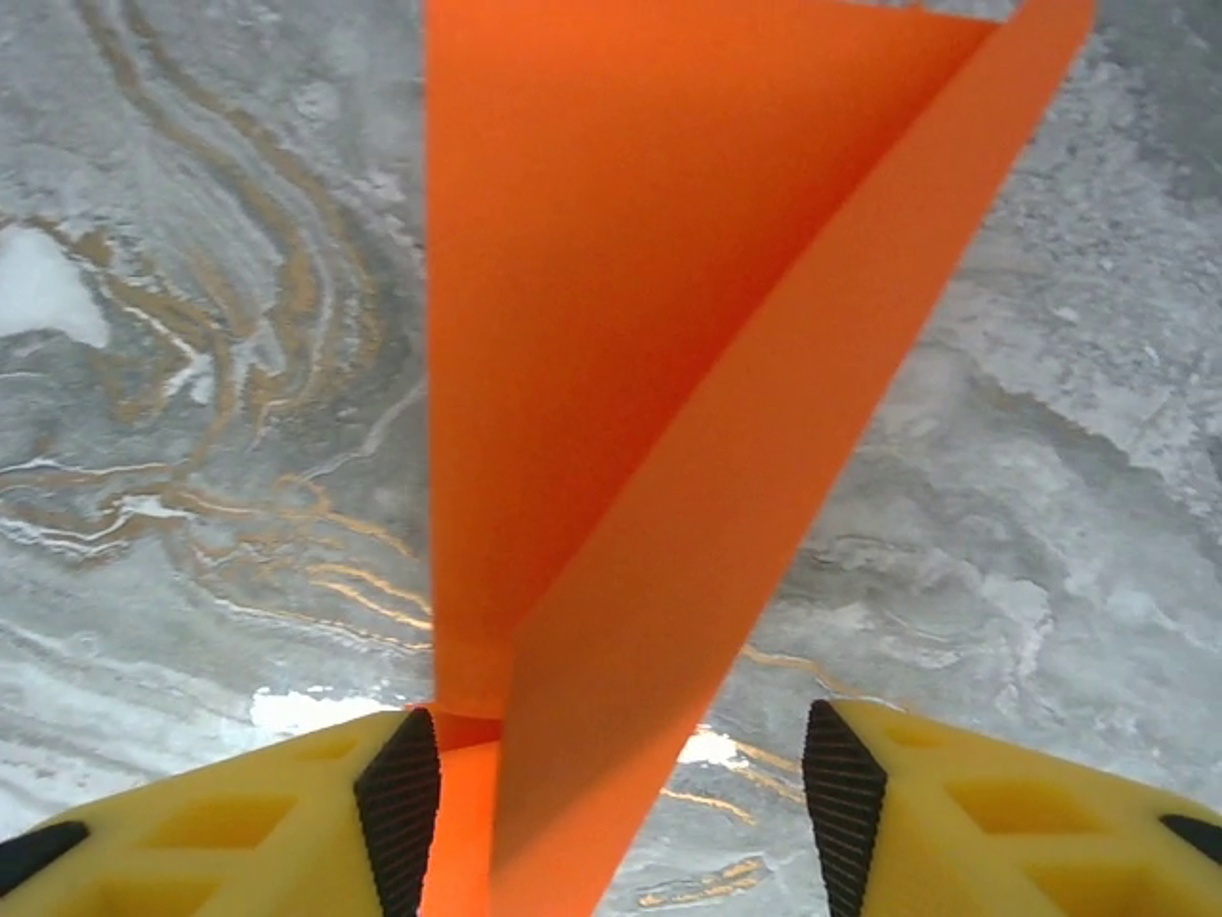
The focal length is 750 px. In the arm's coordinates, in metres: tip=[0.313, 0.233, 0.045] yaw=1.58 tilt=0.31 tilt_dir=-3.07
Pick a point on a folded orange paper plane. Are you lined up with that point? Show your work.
Folded orange paper plane: pixel (631, 383)
Going straight down, the gripper lands at: (623, 664)
Error right in the picture ~ 0.001 m
Error up in the picture ~ 0.043 m
Picture right, in the arm's axes = (cos(yaw), sin(yaw)) = (cos(1.58), sin(1.58)) = (-0.009, 1.000)
Picture up, in the arm's axes = (-sin(yaw), cos(yaw)) = (-1.000, -0.009)
Move = error right * picture right + error up * picture up = 0.001 * (-0.009, 1.000) + 0.043 * (-1.000, -0.009) = (-0.043, 0.001) m
Target = tip + move = (0.313, 0.233) + (-0.043, 0.001) = (0.270, 0.234) m
Distance to move = sqrt((-0.043)**2 + 0.001**2) = 0.043 m
Lined up (within 0.02 m)? 0.043 >= 0.02, so no
